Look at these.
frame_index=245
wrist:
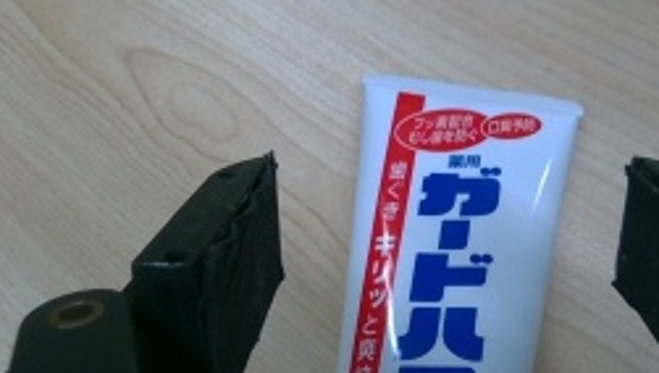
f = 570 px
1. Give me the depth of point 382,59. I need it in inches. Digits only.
6.6
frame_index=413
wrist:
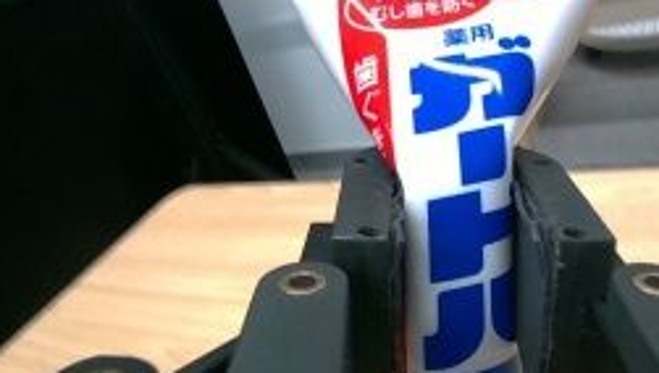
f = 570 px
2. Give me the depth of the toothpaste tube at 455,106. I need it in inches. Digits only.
3.4
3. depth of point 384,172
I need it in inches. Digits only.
3.7
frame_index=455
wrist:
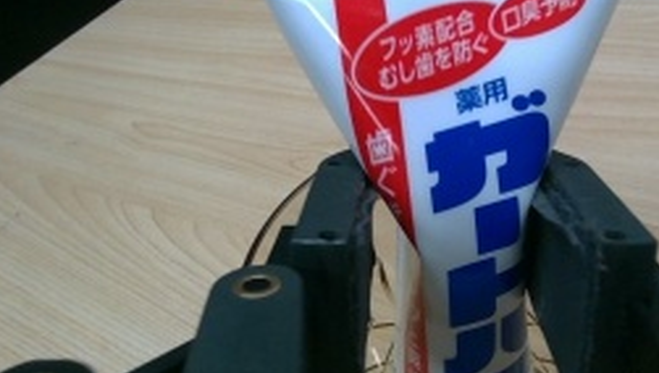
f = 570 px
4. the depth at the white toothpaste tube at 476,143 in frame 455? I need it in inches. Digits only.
3.2
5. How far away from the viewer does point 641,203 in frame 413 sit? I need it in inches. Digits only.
12.6
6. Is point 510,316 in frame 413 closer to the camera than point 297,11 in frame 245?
Yes
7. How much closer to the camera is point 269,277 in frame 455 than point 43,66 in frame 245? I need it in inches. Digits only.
4.6
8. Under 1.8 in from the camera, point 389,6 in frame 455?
No
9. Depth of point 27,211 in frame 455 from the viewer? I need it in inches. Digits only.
13.1
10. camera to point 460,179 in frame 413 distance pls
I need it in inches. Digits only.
3.5
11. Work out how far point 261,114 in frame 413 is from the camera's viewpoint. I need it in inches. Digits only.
61.3
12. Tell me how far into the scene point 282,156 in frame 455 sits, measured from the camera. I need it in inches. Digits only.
12.1
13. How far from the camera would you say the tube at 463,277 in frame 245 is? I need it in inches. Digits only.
5.3
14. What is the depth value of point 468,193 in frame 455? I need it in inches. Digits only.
3.3
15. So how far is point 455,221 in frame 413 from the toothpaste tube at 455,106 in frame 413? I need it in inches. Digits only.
0.7
